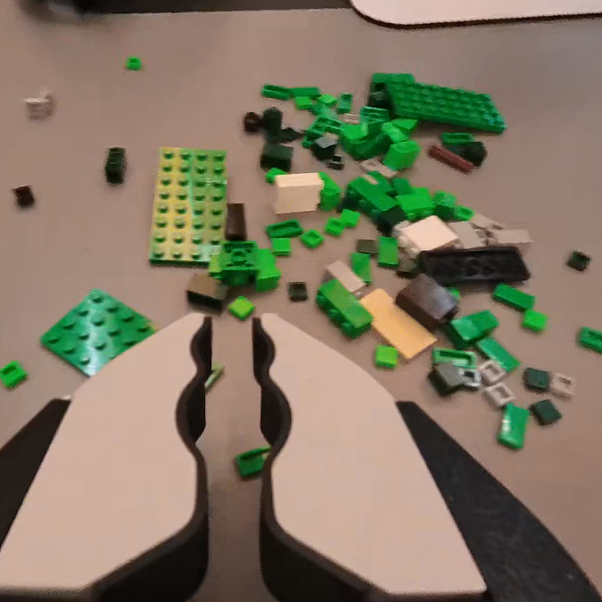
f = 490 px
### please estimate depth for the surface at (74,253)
Its depth is about 208 mm.

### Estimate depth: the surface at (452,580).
Roughly 64 mm.

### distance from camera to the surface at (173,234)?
I'd estimate 215 mm.

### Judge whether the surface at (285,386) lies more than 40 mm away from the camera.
yes

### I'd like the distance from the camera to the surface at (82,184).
Roughly 234 mm from the viewpoint.

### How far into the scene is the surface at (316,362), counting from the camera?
The camera is 107 mm from the surface at (316,362).

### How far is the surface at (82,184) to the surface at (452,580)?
Straight line: 232 mm.

